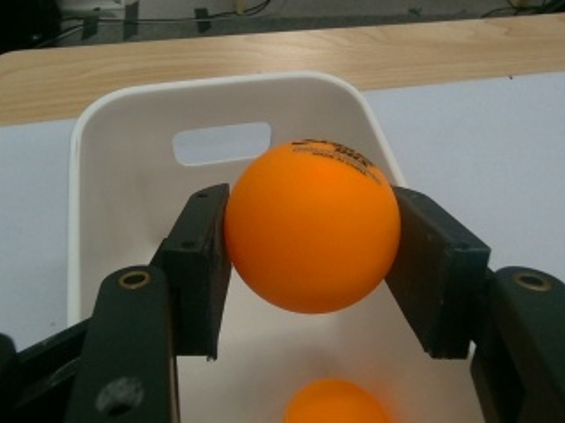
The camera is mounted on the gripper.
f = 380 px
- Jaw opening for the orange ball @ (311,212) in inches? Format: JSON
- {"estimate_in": 1.6}
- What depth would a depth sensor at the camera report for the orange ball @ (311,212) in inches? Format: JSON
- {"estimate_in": 3.2}
